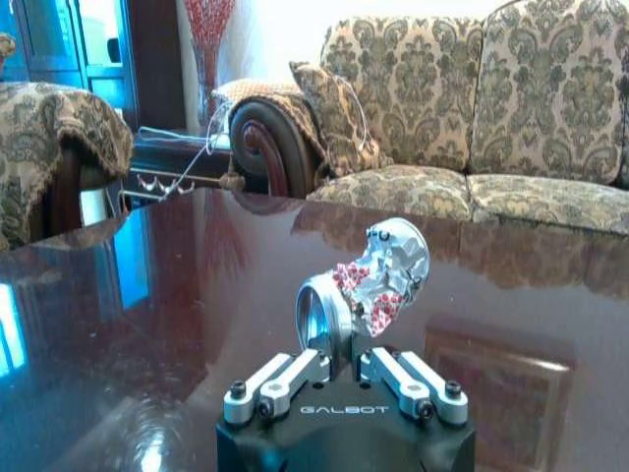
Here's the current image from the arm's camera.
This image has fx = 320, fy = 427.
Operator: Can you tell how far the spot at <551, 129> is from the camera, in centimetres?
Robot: Somewhere near 126.4 centimetres.
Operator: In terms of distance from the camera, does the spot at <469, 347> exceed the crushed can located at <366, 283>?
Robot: yes
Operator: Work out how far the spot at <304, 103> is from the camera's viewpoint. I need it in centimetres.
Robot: Its depth is about 120.3 centimetres.
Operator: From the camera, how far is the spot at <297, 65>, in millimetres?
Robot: Close to 1206 millimetres.
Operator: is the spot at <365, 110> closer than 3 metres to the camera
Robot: yes
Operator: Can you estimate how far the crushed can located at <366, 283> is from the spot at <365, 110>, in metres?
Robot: Approximately 1.406 metres.
